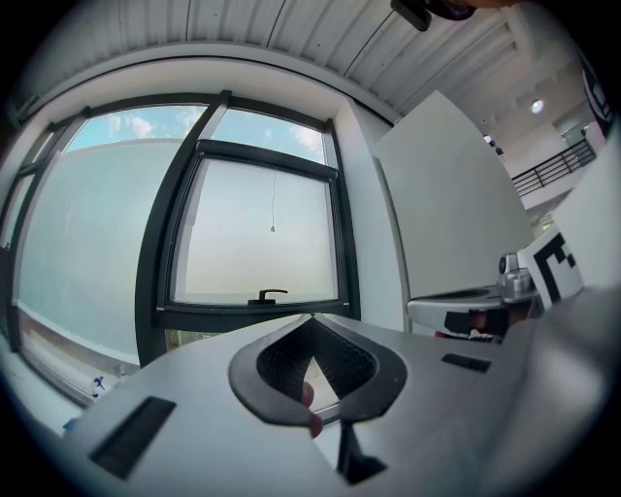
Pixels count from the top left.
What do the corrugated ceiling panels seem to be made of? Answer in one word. Metal
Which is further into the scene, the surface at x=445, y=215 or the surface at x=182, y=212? The surface at x=182, y=212
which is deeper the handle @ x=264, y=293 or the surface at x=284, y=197 The surface at x=284, y=197
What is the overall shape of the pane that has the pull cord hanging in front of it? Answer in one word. Rectangular
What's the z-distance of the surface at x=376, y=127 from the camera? 91.2 cm
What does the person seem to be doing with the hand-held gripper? Holding it near a window
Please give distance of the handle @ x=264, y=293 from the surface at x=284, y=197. 52.9 cm
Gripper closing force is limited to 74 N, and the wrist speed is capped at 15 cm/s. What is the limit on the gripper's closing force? The gripper's closing force is limited to 74 N.
